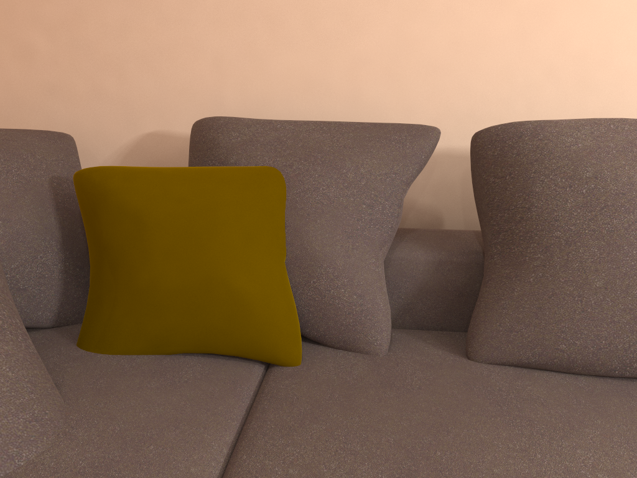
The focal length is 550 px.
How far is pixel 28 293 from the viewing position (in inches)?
55.0

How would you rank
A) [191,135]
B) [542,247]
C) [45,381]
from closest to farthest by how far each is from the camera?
[45,381] < [542,247] < [191,135]

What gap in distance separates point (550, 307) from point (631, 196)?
0.98 feet

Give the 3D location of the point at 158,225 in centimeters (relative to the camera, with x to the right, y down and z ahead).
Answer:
(-38, -3, 130)

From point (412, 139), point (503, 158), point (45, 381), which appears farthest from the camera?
point (412, 139)

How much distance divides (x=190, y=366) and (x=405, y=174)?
73cm

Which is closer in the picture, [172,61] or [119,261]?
[119,261]

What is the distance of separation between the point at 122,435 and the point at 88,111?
133cm

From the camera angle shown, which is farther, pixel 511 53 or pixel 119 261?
pixel 511 53

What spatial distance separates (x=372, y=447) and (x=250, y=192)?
684mm

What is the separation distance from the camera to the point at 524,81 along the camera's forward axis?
1.76m

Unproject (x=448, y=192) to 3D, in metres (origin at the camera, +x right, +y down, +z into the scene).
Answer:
(0.45, -0.16, 1.89)

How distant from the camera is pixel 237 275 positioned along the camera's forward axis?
1.29 m

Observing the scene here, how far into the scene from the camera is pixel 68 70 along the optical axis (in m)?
1.93

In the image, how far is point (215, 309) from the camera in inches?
50.3

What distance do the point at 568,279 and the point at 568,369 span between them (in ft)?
0.67

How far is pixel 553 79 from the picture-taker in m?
1.75

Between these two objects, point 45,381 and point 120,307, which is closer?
point 45,381

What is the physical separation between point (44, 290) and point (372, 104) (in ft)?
3.74

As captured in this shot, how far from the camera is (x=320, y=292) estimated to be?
137 cm

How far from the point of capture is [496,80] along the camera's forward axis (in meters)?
1.77

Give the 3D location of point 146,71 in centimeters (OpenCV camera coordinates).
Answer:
(-59, -57, 190)

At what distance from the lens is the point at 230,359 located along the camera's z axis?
1333mm
